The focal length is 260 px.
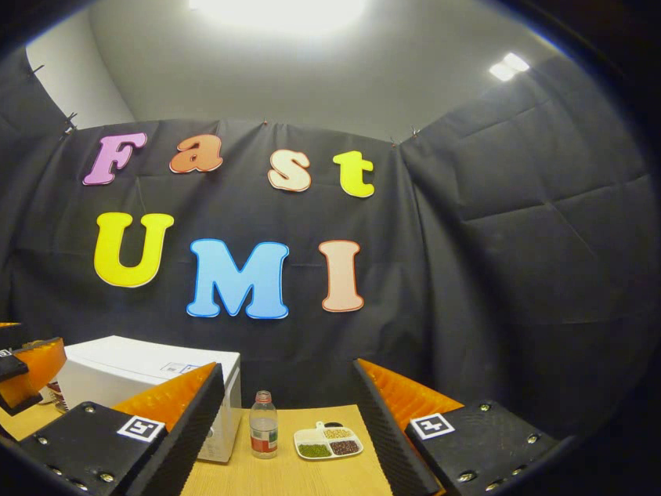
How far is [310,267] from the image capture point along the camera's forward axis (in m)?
0.892

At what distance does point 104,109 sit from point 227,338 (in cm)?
241.4

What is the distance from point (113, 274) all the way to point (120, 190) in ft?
1.327

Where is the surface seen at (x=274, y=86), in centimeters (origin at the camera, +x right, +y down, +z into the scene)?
(-37.8, -152.3, 163.6)

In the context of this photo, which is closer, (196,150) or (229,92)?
(196,150)

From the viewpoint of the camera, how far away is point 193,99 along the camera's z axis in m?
1.658

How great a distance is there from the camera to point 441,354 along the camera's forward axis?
73.5 centimetres

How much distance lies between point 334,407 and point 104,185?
1338 millimetres

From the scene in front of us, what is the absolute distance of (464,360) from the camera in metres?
0.664

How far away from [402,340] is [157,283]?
927mm

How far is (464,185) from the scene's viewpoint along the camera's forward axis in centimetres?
76.7

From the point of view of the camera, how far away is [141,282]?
696mm

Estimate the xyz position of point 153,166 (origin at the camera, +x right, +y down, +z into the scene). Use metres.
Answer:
(-0.725, -0.412, 0.813)

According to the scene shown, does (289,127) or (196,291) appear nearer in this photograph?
(196,291)

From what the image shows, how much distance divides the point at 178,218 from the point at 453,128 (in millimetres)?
1131

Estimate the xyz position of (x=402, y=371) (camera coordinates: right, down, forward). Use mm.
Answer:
(300, 523, 828)

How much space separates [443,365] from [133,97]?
10.245 ft

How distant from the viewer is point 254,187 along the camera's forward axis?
92.6 cm

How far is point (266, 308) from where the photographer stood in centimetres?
80.7

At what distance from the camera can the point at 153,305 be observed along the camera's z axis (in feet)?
2.279
